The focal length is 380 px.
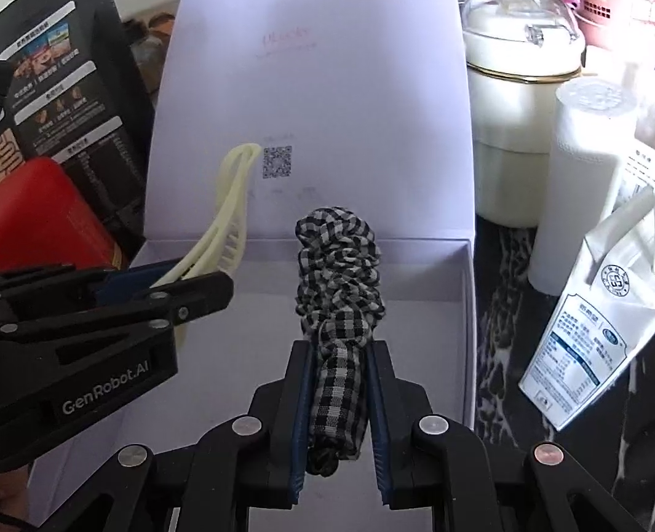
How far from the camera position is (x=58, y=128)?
22.4 centimetres

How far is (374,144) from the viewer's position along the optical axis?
0.646 ft

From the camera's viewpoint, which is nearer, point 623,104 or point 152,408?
point 623,104

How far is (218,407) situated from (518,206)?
0.23 m

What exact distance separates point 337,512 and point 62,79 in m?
0.33

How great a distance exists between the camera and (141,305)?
126mm

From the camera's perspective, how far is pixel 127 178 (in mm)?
263

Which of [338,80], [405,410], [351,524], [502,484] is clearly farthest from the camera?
[338,80]

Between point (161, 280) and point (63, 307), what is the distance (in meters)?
0.05

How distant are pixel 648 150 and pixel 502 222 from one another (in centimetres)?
12.6

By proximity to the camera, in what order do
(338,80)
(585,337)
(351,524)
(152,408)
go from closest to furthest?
(585,337) → (351,524) → (338,80) → (152,408)

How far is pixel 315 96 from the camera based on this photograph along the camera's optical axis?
207 mm

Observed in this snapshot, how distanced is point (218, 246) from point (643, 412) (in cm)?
25.3

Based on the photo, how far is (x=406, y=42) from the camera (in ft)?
0.62

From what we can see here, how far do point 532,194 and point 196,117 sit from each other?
0.23 meters

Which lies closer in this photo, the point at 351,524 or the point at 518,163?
the point at 351,524

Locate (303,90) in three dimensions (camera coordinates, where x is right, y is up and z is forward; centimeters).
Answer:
(-1.5, 10.5, 21.0)

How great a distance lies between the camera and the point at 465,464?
0.206ft

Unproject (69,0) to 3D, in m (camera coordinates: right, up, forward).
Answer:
(-0.189, 0.188, 0.174)

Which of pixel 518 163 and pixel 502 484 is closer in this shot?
pixel 502 484

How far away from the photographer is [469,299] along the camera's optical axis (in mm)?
173

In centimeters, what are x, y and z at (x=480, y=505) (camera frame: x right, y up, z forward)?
(2.5, -4.1, 5.1)

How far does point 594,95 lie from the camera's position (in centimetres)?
13.2
